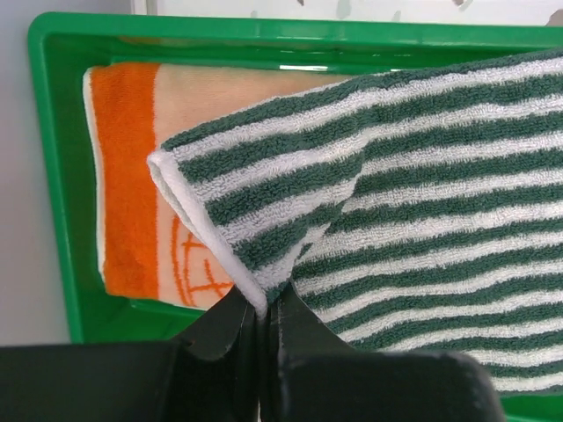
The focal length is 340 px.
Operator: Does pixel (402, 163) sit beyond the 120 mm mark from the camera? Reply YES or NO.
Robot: YES
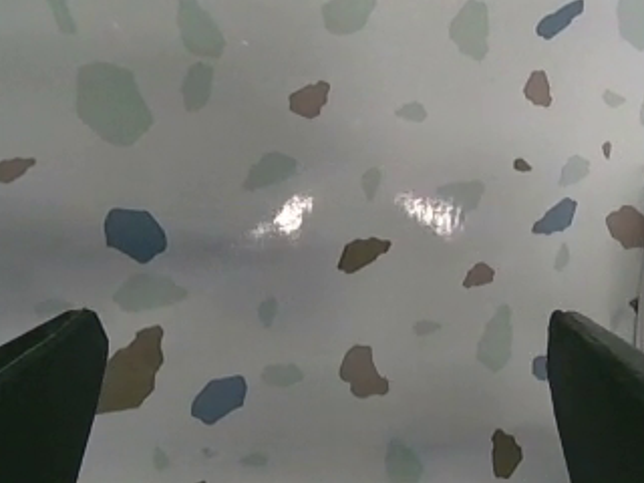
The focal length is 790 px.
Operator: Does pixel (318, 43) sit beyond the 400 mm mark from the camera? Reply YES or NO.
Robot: NO
